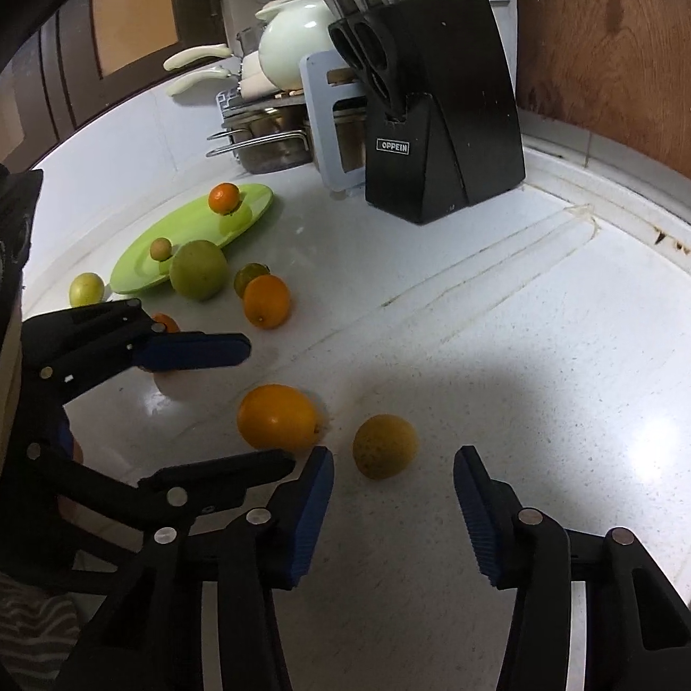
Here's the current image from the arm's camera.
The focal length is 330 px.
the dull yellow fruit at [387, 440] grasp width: 0.03 metres
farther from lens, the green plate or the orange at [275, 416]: The green plate
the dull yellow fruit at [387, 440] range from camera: 0.13 metres
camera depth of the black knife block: 0.21 metres
